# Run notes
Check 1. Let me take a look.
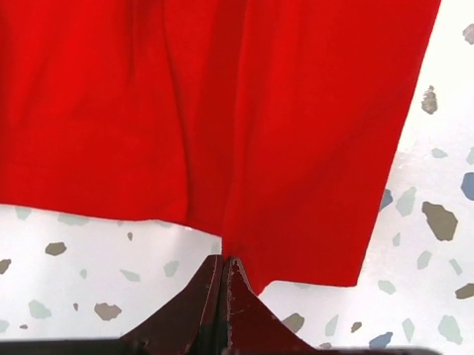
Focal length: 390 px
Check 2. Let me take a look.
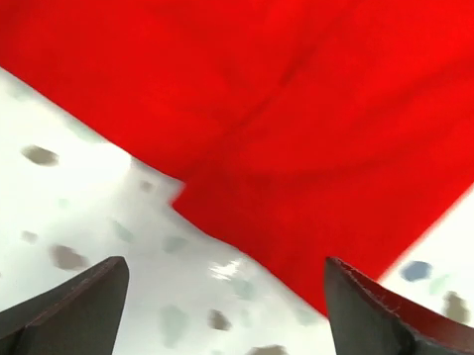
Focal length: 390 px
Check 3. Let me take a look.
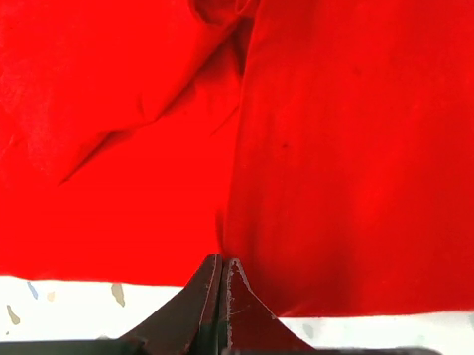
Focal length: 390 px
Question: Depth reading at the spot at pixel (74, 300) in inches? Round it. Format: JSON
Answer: {"value_in": 11}

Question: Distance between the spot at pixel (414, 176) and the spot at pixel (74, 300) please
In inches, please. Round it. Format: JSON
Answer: {"value_in": 9}

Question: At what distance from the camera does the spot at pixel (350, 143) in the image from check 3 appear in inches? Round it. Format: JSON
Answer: {"value_in": 7}

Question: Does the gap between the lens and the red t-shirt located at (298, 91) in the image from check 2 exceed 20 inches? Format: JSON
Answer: {"value": false}

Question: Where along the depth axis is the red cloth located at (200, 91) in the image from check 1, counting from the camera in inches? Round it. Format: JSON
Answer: {"value_in": 8}

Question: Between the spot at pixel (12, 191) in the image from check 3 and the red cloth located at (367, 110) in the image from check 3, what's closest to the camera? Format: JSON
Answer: {"value": "red cloth located at (367, 110) in the image from check 3"}

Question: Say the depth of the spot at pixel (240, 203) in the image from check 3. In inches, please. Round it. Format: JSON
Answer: {"value_in": 7}

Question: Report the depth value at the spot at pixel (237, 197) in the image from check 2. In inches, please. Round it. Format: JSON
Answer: {"value_in": 7}

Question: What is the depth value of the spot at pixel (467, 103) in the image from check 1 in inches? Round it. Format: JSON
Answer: {"value_in": 8}

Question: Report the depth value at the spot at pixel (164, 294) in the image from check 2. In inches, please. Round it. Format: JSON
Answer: {"value_in": 8}

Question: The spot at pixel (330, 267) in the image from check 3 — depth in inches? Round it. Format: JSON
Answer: {"value_in": 6}

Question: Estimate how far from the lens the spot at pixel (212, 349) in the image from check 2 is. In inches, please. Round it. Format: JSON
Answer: {"value_in": 8}

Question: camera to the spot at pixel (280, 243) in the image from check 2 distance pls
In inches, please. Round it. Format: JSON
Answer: {"value_in": 8}

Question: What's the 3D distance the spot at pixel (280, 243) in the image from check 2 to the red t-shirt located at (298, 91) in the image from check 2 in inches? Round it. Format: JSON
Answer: {"value_in": 3}

